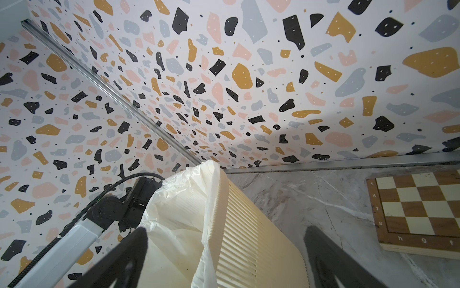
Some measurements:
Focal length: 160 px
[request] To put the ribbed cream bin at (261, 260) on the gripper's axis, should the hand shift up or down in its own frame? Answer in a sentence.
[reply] For pointing at the ribbed cream bin at (261, 260), the required vertical shift in the end effector's frame is down.
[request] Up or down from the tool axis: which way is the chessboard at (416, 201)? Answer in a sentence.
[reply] In the tool frame, pointing straight at the chessboard at (416, 201) requires the gripper to move down.
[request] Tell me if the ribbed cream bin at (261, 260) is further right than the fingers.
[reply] Yes.
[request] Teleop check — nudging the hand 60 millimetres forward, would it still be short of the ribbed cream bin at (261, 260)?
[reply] Yes.
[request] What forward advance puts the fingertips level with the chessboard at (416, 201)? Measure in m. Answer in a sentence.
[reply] The along-axis distance from the fingertips to the chessboard at (416, 201) works out to 0.146 metres.
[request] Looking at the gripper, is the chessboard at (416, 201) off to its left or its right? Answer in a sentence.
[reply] The side of the gripper that the chessboard at (416, 201) is on is the right.
